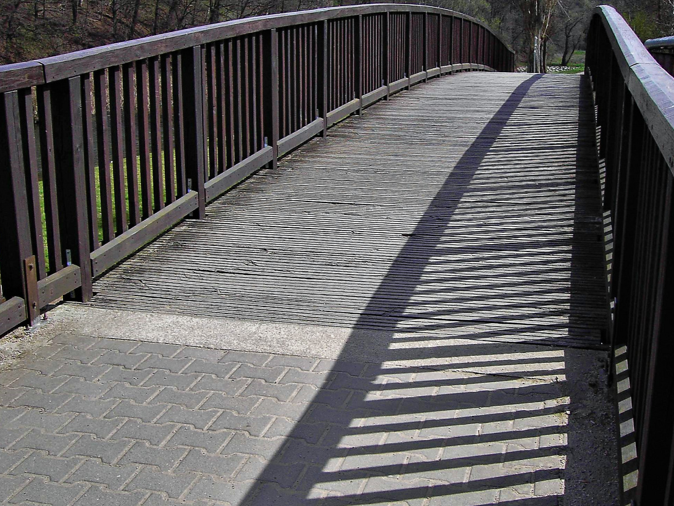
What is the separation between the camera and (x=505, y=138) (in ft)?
27.8

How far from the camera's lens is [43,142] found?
4.17 metres

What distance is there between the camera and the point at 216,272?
4916 millimetres

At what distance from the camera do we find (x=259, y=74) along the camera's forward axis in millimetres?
6973

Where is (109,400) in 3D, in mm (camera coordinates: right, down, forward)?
(-914, 593, 3379)

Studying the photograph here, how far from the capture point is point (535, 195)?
20.6 ft

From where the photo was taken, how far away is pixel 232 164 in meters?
6.64

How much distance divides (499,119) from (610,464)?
23.8 feet

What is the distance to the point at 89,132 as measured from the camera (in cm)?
443

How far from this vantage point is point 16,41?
4067 cm

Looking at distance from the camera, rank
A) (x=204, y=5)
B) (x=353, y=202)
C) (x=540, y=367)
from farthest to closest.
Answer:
(x=204, y=5) → (x=353, y=202) → (x=540, y=367)

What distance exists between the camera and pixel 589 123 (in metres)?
9.17

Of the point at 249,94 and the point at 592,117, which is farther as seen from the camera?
the point at 592,117

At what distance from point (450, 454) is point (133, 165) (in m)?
2.90

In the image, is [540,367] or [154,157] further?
[154,157]

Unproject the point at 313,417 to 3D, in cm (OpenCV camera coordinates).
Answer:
(-9, 64, 324)

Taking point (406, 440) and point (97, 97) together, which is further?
point (97, 97)

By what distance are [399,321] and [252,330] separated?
726mm

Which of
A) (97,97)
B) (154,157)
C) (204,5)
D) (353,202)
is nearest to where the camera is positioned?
(97,97)

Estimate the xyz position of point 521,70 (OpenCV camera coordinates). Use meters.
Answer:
(13.73, -13.60, 61.08)

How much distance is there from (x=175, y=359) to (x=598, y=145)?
4719 mm

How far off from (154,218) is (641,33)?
46.5m

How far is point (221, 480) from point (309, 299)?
1711 millimetres
